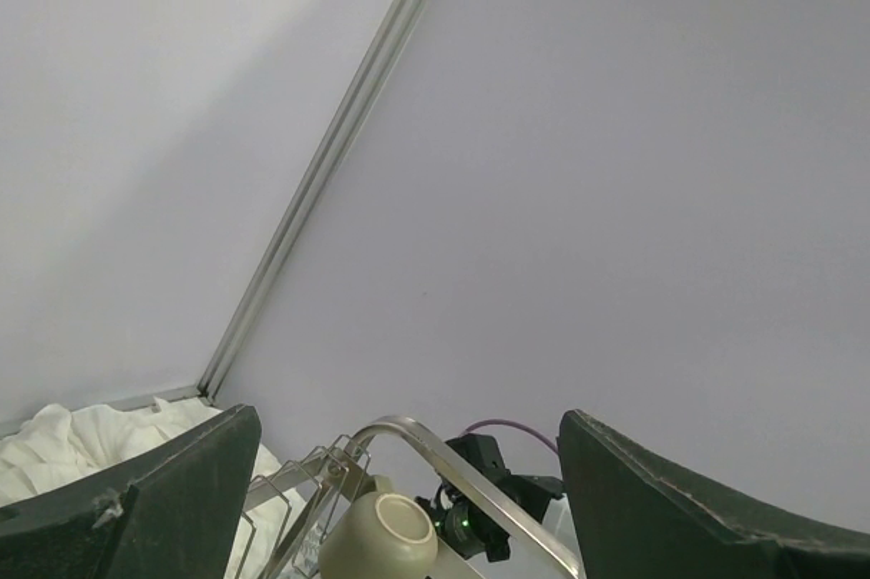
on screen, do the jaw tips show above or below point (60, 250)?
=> below
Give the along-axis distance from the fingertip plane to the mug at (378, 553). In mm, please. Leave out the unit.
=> 32
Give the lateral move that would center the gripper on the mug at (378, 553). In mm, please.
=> left by 17
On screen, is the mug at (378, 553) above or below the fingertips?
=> below
